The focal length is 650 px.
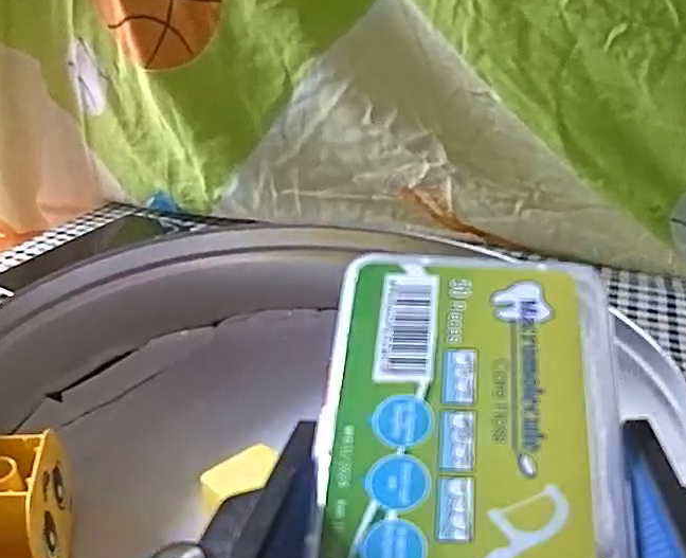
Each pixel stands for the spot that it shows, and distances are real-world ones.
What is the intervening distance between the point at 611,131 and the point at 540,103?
0.05 m

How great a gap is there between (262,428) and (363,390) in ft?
0.58

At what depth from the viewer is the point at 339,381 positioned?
111 millimetres

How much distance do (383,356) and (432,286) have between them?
0.056ft

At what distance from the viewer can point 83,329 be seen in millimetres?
285

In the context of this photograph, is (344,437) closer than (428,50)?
Yes

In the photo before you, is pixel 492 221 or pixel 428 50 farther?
pixel 492 221

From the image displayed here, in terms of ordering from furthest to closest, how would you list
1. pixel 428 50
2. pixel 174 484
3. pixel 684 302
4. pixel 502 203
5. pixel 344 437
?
1. pixel 502 203
2. pixel 428 50
3. pixel 684 302
4. pixel 174 484
5. pixel 344 437

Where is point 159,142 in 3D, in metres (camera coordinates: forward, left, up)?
(0.499, 0.150, 0.107)

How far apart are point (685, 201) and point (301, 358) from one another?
301mm

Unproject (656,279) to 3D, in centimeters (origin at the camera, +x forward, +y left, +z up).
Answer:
(44.6, -23.5, 0.0)

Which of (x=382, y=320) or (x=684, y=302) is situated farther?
(x=684, y=302)

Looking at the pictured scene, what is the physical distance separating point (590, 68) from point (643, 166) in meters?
0.08

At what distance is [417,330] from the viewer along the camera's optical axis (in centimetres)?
11.4

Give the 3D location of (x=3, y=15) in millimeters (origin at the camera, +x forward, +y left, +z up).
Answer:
(506, 325, 235)

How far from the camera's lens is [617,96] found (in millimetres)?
396

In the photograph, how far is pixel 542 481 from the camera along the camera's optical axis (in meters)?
0.09

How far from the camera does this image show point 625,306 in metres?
0.40

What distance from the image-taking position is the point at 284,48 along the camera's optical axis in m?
0.46

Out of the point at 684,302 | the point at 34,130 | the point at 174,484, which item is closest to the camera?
the point at 174,484

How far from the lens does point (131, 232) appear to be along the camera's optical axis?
0.49m

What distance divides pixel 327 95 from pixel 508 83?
133 millimetres

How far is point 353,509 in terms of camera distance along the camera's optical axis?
0.316 ft
